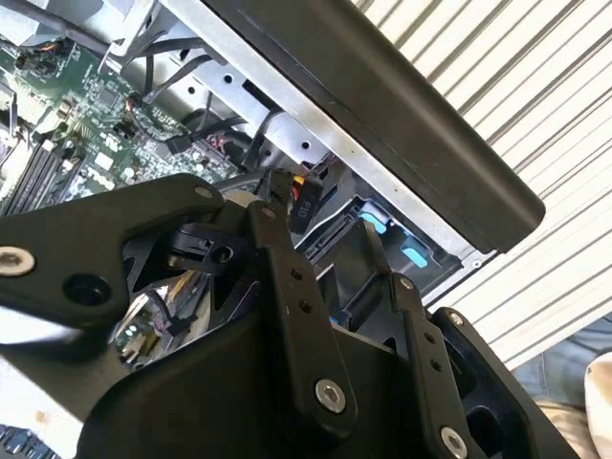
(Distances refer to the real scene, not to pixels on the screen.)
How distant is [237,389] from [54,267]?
37mm

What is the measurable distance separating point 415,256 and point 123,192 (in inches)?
6.21

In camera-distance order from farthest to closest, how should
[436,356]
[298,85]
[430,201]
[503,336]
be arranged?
[503,336] → [430,201] → [298,85] → [436,356]

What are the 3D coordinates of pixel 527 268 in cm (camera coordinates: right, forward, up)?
(23.1, 39.0, -4.1)

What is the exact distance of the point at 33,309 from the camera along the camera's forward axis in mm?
56

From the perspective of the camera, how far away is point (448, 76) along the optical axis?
30.9 cm

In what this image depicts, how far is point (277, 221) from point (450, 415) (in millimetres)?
66

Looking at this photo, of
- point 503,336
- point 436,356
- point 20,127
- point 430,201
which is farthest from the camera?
point 503,336

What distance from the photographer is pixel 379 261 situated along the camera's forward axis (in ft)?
0.42

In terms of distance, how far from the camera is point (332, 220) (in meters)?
0.21

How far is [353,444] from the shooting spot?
65 millimetres

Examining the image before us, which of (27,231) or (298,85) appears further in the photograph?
(298,85)

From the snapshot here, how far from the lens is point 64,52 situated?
0.964 ft

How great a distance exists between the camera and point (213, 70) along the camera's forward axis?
8.76 inches

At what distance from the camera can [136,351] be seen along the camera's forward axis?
416 millimetres

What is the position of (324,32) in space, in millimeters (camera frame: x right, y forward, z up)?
(8, 148, 77)

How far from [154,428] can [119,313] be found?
20 millimetres

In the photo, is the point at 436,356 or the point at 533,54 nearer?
the point at 436,356

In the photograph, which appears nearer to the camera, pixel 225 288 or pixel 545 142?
pixel 225 288

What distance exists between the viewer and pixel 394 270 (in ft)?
0.84

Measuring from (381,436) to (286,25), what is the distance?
0.14m

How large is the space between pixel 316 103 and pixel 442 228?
0.284 feet

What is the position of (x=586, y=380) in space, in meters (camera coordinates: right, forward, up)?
(0.484, 0.642, -0.259)
